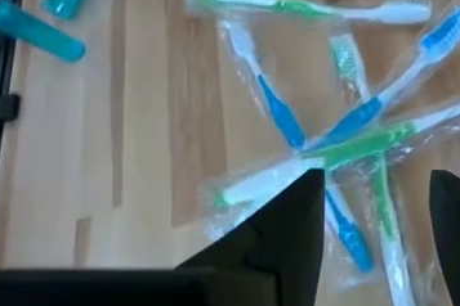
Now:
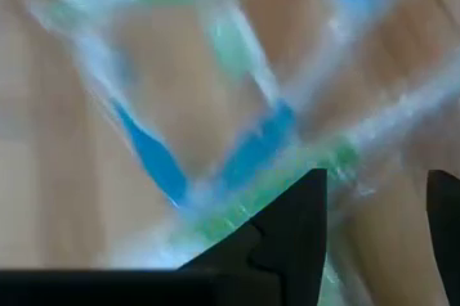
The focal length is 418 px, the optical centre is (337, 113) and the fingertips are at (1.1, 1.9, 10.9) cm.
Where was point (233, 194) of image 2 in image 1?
[333, 147]
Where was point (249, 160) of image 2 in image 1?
[346, 127]
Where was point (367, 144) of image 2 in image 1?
[418, 130]
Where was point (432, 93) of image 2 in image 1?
[458, 108]
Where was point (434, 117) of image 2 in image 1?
[458, 120]
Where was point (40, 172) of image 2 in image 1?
[176, 110]
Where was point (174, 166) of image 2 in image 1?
[297, 122]
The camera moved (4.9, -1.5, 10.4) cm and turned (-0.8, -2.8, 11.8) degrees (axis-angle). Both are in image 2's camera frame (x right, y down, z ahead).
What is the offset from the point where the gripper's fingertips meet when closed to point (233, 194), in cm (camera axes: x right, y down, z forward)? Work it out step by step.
Match in image 1: (333, 147)
Lens distortion: small
With the camera's turn undone = (333, 147) rotated by (0.8, 2.8, -11.8) degrees = (360, 139)
Parallax in x = 360 − 233 = 127 px
Pixels from centre = 360 − 337 = 23 px
Depth = (focal length × move right − pixels from centre × move ahead) / parallax = (418 × 4.9 − 23 × 10.4) / 127 = (2048.2 − 239.2) / 127 = 1809 / 127 = 14.2 cm
Right of the camera = (x − centre x) × depth / focal length = (233 − 337) × 14.2 / 418 = -3.5 cm
Down from the camera = (y − centre y) × depth / focal length = (194 − 113) × 14.2 / 418 = 2.8 cm
Offset = (right, down, depth) − fingertips = (-3.5, 2.8, 14.2) − (1.1, 1.9, 10.9) = (-4.6, 0.9, 3.3) cm
Between the fingers? no
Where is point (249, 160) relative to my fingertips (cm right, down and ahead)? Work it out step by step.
Match in image 1: (346, 127)
Lens distortion: small
With the camera's turn undone = (346, 127) rotated by (0.8, 2.8, -11.8) degrees = (368, 117)
Parallax in x = 368 − 249 = 119 px
Pixels from centre = 368 − 337 = 31 px
Depth = (focal length × move right − pixels from centre × move ahead) / parallax = (418 × 4.9 − 31 × 10.4) / 119 = (2048.2 − 322.4) / 119 = 1725.8 / 119 = 14.5 cm
Right of the camera = (x − centre x) × depth / focal length = (249 − 337) × 14.5 / 418 = -3.1 cm
Down from the camera = (y − centre y) × depth / focal length = (160 − 113) × 14.5 / 418 = 1.6 cm
Offset = (right, down, depth) − fingertips = (-3.1, 1.6, 14.5) − (1.1, 1.9, 10.9) = (-4.2, -0.3, 3.6) cm
Between the fingers? no
